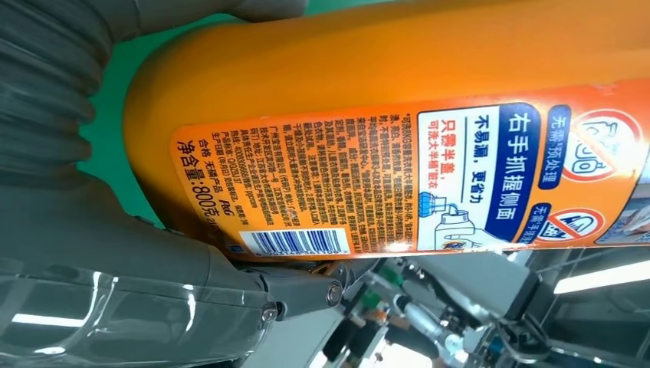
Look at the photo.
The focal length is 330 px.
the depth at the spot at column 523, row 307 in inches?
40
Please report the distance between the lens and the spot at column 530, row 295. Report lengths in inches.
39
